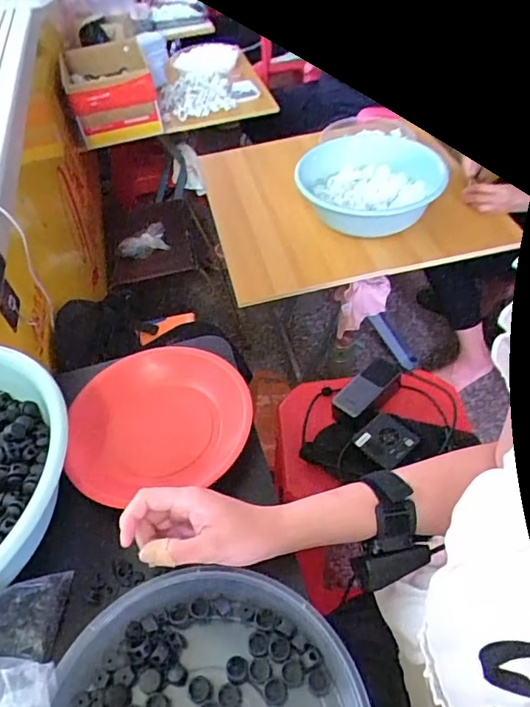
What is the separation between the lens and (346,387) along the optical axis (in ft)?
2.966

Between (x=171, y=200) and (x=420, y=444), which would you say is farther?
(x=171, y=200)

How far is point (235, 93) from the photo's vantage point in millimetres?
1928

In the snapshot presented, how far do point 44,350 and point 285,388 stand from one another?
85.6 centimetres

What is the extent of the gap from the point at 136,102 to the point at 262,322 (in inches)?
31.98

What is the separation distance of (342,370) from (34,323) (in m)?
1.035

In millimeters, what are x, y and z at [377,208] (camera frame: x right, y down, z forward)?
(251, -325, 1167)

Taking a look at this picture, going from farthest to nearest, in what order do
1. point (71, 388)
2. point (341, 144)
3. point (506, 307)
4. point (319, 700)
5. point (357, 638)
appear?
point (506, 307), point (341, 144), point (71, 388), point (357, 638), point (319, 700)

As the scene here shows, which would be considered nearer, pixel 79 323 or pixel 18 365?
pixel 18 365

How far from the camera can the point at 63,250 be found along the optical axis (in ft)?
4.647

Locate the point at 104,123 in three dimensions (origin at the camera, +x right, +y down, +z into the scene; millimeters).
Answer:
(-501, -720, 1634)

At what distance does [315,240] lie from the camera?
51.44 inches

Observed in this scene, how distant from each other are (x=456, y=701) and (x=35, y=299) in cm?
72.3

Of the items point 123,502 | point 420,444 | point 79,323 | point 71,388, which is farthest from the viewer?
point 79,323

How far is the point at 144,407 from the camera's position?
0.576m

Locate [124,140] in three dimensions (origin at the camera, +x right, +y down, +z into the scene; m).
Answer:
(-0.446, -0.678, 1.661)

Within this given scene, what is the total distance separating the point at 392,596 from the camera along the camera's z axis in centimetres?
46.7

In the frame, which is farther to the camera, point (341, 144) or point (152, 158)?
point (152, 158)

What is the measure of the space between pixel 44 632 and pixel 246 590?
169 mm

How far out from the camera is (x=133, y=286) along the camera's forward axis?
60.44 inches

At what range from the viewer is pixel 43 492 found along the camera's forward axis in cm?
47.1

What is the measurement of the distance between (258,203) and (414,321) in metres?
0.788

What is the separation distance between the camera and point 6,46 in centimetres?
100.1
